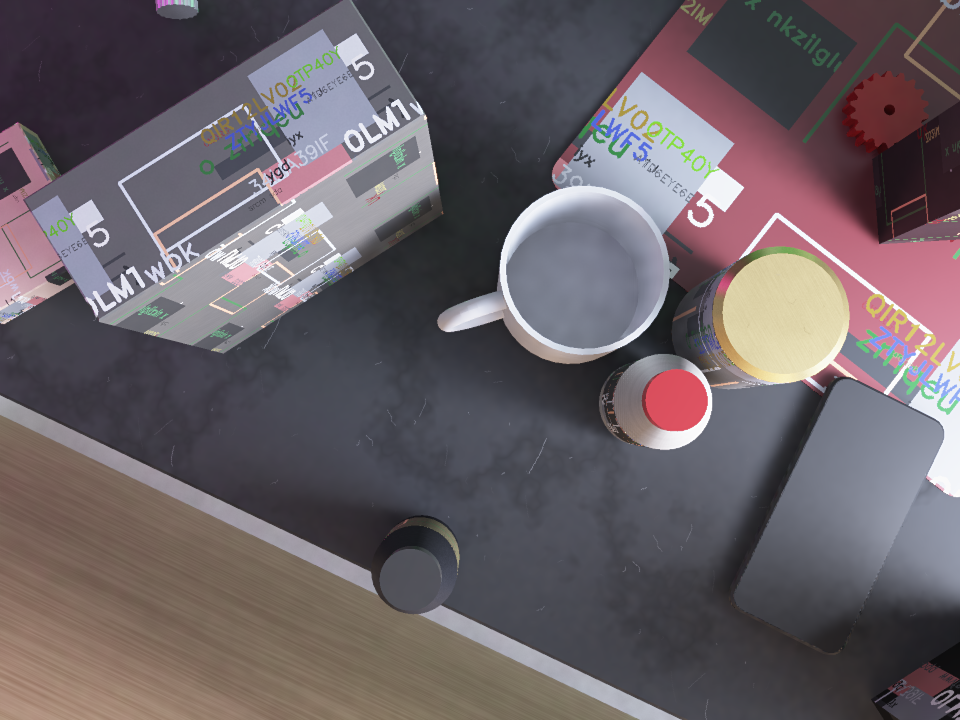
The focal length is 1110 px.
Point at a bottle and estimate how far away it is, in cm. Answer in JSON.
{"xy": [416, 565], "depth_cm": 54.2}
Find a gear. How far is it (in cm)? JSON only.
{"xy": [884, 111], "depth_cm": 65.7}
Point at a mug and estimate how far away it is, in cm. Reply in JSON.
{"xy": [574, 277], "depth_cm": 64.9}
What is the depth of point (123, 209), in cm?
44.0
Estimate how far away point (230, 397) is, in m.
0.651
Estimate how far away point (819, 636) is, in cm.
63.4
